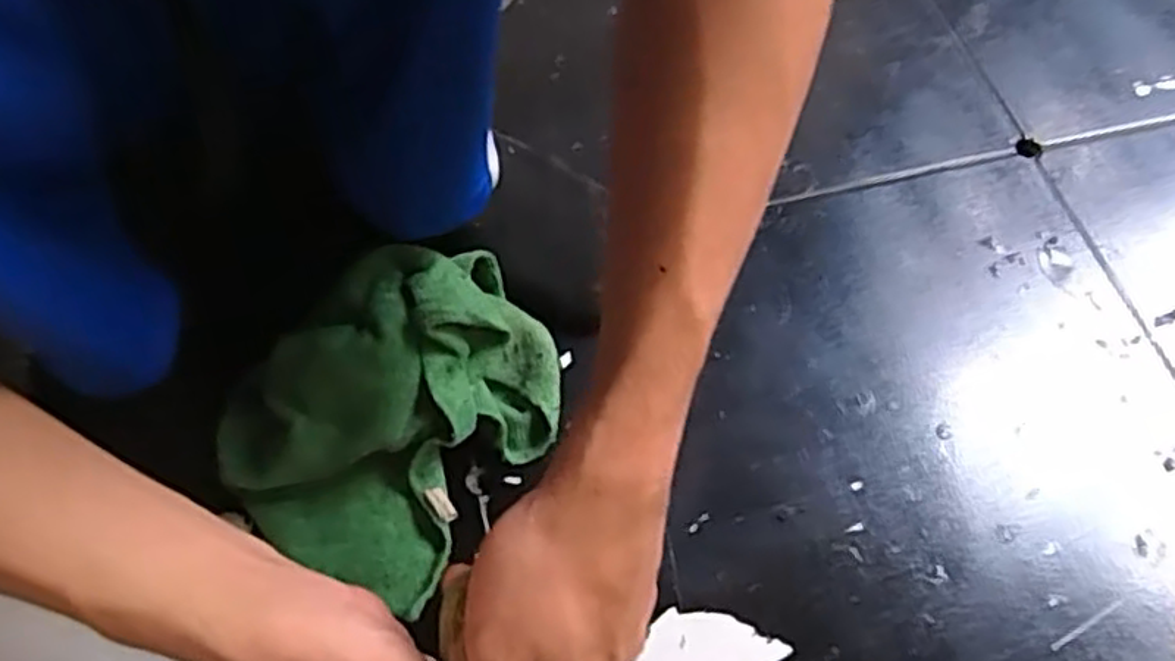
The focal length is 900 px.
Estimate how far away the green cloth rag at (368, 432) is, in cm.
47.8
